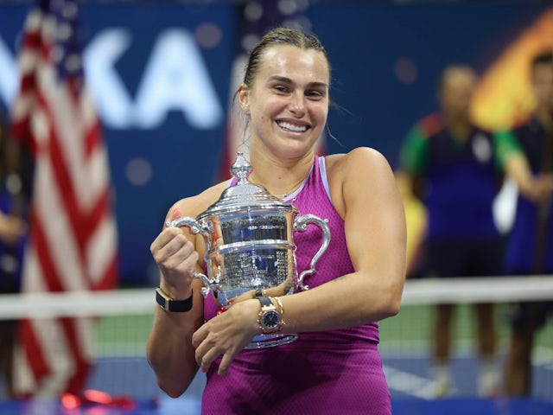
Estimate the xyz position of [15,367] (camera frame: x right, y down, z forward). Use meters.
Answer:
(-1.59, 0.97, 11.45)

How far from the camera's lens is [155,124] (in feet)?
70.0

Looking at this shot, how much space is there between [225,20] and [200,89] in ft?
4.20

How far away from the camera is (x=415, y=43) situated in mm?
21156

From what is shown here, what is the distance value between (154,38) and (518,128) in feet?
32.1

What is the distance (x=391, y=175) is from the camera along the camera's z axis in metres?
3.95

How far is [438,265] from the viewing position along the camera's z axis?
1230cm

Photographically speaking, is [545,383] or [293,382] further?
[545,383]

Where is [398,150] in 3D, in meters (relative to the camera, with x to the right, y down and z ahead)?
(1.37, -0.64, 21.12)

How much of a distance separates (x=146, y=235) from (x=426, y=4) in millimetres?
4229

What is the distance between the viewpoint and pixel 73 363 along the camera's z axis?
37.6 feet

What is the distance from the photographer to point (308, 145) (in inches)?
157

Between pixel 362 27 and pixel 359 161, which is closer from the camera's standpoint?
pixel 359 161

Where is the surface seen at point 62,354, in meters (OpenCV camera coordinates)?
(-1.29, 0.89, 11.37)

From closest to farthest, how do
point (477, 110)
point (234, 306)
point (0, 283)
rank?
point (234, 306)
point (0, 283)
point (477, 110)

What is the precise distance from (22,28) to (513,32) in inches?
215

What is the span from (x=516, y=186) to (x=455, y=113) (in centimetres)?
59

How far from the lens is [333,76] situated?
4.62m

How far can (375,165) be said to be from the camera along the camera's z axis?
3918 millimetres

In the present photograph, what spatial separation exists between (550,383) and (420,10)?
822 cm

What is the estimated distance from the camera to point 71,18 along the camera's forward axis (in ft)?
39.6

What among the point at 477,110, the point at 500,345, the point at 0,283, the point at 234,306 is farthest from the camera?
the point at 477,110
